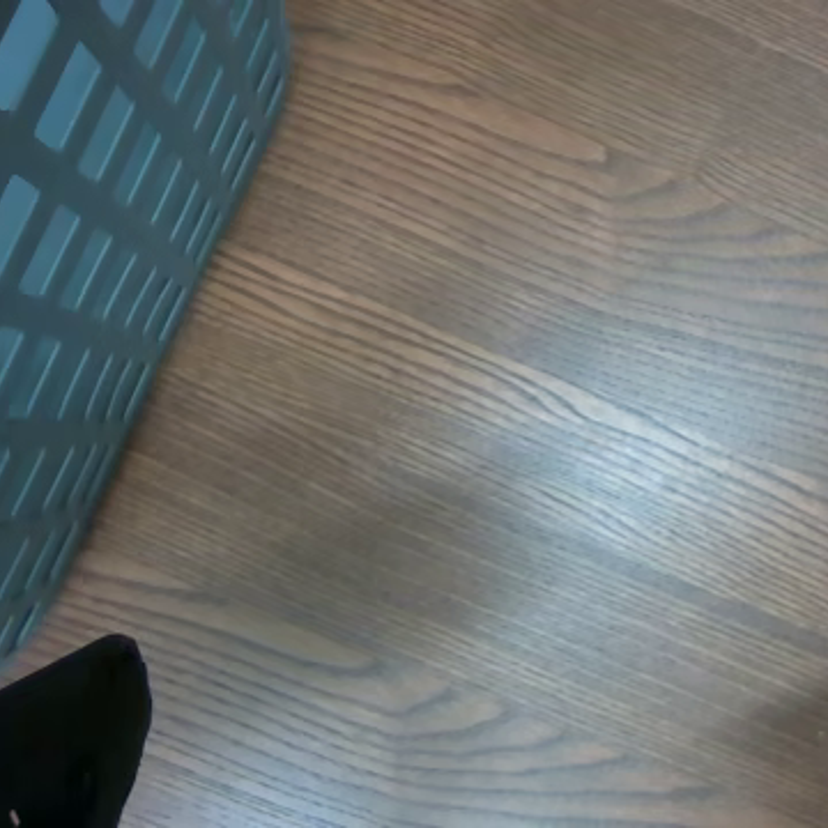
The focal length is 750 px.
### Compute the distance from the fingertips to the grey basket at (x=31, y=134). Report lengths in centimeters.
roughly 17.6 cm

